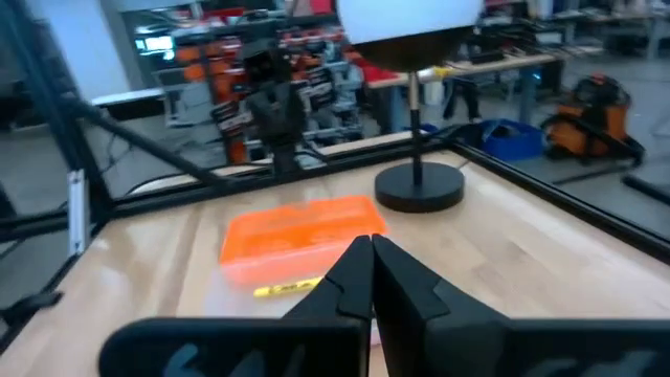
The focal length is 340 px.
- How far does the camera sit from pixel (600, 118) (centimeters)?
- 246.4 centimeters from the camera.
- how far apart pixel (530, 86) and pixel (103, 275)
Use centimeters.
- Around 347.6 centimeters.
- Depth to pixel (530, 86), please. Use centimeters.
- Depth: 304.6 centimeters.
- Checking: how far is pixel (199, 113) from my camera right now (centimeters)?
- It's roughly 325.3 centimeters from the lens.
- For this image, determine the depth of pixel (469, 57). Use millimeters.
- Pixel (469, 57) sits about 2895 millimeters away.
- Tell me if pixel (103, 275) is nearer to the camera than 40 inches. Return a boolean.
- true
